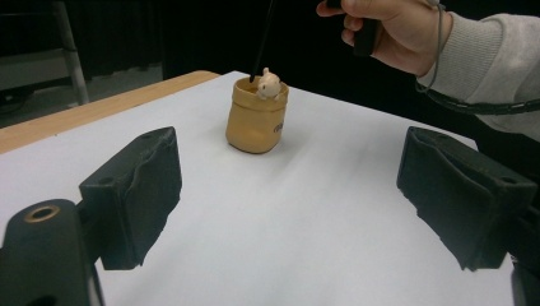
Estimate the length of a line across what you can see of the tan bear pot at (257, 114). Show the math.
True span ≈ 6.8 cm
Edges: (231, 110), (283, 119)
Apparent span = √((283 - 231)² + (119 - 110)²) = 53 px
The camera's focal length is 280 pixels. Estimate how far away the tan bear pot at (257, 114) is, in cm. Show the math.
Distance = focal length × true span / apparent span = 280 × 6.8 / 53 = 35.9 cm
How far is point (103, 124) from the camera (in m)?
0.379
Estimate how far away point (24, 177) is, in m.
0.274
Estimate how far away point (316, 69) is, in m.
0.925
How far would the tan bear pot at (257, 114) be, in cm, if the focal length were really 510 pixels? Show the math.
Distance = focal length × true span / apparent span = 510 × 6.8 / 53 = 65.4 cm
